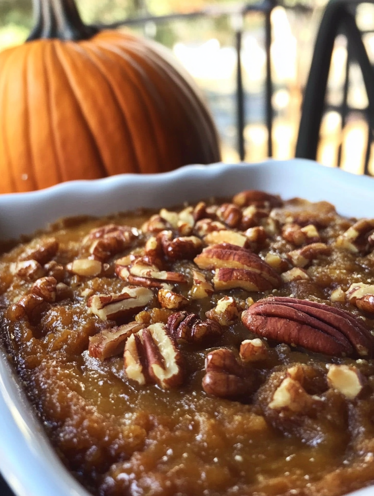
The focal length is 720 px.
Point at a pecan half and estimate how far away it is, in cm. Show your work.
Pixel: (236, 262)
Endpoints: (201, 253), (278, 275)
Size in the image = √((278 - 201)² + (275 - 253)²) = 80 px
Real size ≈ 2.6 cm
Distance = focal length · real size / size in the image = 720 · 2.6 / 80 = 23.4 cm
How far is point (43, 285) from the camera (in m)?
0.226
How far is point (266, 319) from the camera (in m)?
0.204
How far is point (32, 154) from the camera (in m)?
0.308
